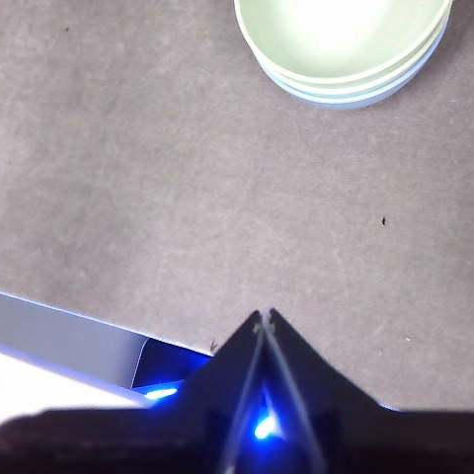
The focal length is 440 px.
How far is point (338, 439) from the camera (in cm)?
5.8
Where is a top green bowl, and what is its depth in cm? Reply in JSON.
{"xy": [318, 41], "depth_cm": 35.5}
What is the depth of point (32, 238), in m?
0.411
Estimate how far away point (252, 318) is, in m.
0.122
